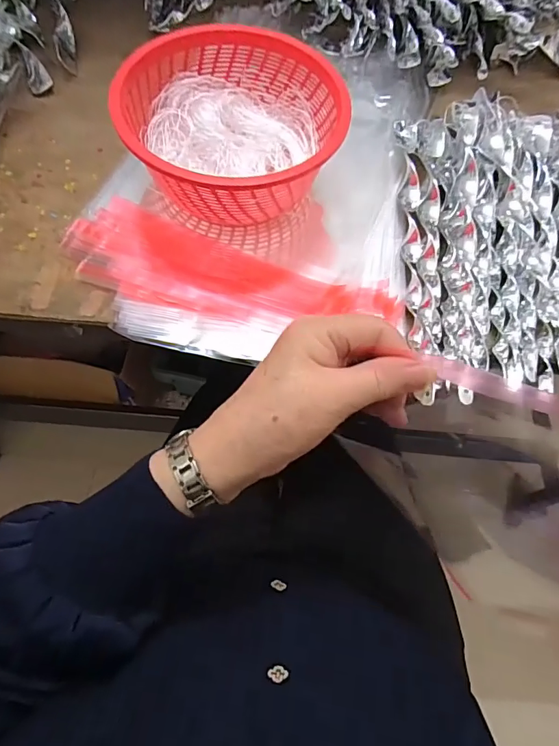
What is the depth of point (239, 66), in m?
0.35
